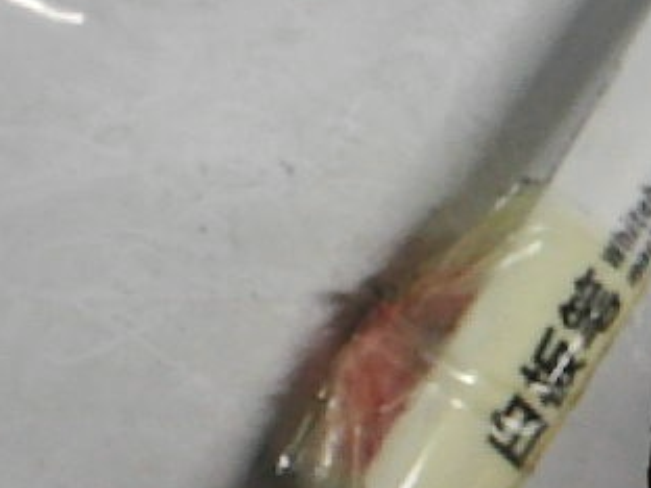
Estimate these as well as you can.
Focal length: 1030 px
If I'm looking through this camera, how far away is the spot at pixel <330, 153> in centimeters?
10.7
Say how far the spot at pixel <355, 59> is from the spot at pixel <478, 470>. I need it in centimeters.
4.2
How far away from the viewer does the spot at pixel <19, 351> sit in centimeters?
9.9
